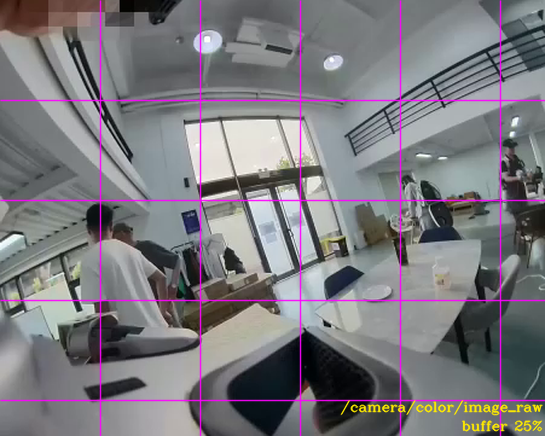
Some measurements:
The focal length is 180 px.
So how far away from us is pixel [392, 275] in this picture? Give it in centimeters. 89
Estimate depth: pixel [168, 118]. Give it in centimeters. 376
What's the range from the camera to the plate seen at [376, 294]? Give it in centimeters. 77
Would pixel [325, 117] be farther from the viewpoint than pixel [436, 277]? yes
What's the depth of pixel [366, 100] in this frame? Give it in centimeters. 433
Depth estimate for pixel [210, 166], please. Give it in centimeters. 413
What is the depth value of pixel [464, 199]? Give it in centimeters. 397
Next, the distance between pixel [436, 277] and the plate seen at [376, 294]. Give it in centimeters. 31
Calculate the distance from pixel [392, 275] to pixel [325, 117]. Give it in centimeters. 548
